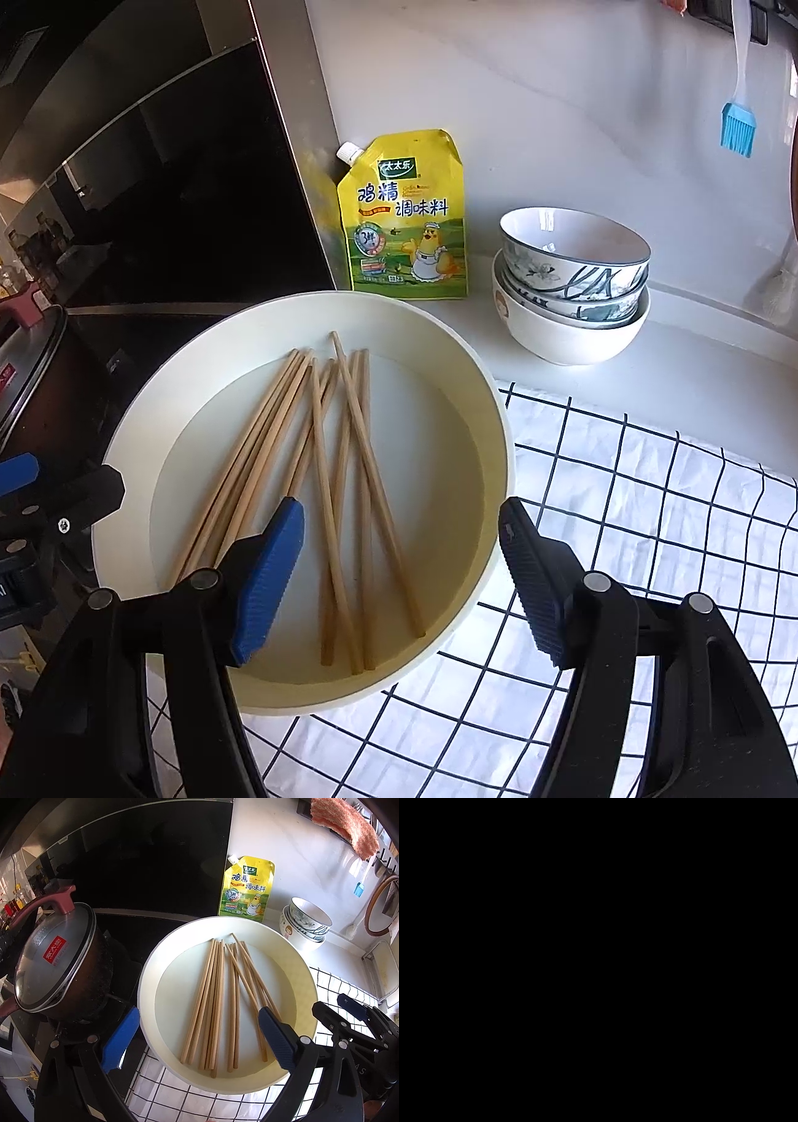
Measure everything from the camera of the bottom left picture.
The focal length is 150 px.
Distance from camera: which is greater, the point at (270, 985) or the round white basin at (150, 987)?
the point at (270, 985)
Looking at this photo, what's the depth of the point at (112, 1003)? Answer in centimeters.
~22.2 cm
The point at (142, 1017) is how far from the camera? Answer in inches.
~6.8 in
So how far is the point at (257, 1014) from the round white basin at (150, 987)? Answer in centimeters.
~18.1 cm
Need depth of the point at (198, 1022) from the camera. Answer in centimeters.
~22.6 cm
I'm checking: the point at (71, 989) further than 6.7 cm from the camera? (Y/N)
Y
